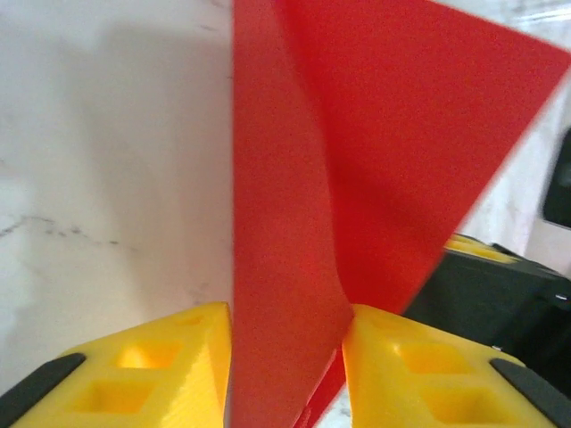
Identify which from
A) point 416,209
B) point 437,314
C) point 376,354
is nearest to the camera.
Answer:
point 376,354

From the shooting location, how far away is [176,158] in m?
0.093

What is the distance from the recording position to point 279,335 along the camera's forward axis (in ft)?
0.346

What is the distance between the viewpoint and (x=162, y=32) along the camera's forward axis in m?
0.083

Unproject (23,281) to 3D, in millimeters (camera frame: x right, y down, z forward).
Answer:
(-55, 15, 73)

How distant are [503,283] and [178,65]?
113 millimetres

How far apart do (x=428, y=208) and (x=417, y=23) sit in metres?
0.044

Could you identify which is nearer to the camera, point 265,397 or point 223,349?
point 223,349

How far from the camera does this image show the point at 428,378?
0.057m

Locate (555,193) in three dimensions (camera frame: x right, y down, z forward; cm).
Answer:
(11.0, -0.8, 14.0)

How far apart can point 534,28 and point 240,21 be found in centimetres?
35.0

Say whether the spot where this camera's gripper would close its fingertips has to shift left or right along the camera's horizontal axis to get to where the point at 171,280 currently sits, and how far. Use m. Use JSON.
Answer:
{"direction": "left", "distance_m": 0.033}

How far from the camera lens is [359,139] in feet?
0.302

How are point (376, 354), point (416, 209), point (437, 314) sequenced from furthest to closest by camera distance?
1. point (437, 314)
2. point (416, 209)
3. point (376, 354)

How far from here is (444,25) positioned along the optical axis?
0.260 feet

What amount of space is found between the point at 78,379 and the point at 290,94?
8.1 centimetres

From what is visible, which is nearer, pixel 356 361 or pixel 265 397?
pixel 356 361

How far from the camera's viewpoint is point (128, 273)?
9.0 centimetres

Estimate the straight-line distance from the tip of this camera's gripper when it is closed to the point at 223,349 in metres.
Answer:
0.020

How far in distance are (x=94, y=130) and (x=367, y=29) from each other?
0.069 m

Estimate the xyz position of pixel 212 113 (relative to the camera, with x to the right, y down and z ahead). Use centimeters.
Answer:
(-2.0, -2.8, 9.8)

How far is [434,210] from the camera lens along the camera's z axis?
0.282 feet

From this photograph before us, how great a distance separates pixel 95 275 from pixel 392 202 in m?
0.076

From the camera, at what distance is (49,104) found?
70mm

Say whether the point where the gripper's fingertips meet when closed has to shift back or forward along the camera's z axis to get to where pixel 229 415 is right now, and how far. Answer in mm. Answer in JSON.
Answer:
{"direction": "forward", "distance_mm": 28}

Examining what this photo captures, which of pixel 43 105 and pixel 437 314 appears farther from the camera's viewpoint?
pixel 437 314

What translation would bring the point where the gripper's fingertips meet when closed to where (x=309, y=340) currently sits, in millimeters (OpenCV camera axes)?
(6, 7, 6)
